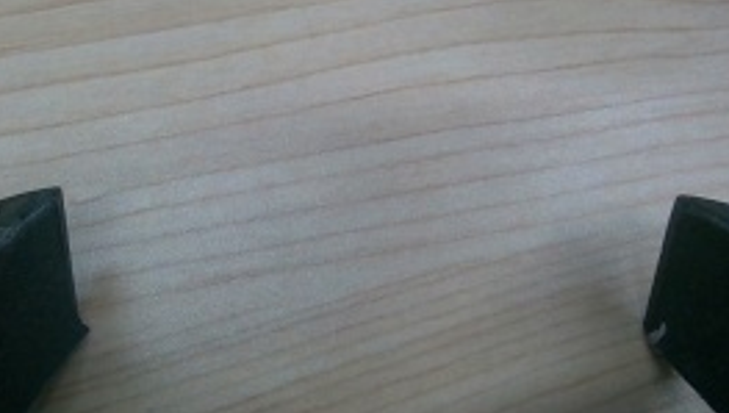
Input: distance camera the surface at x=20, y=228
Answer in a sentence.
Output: It's roughly 0.068 meters from the lens.
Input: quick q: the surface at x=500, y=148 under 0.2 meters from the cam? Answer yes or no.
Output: yes
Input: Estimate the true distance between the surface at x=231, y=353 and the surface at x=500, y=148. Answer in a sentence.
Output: I'd say 0.061 meters.
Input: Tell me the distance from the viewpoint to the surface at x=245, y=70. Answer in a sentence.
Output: It's roughly 0.118 meters from the lens.
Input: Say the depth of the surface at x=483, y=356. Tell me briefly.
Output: 0.099 meters or so.
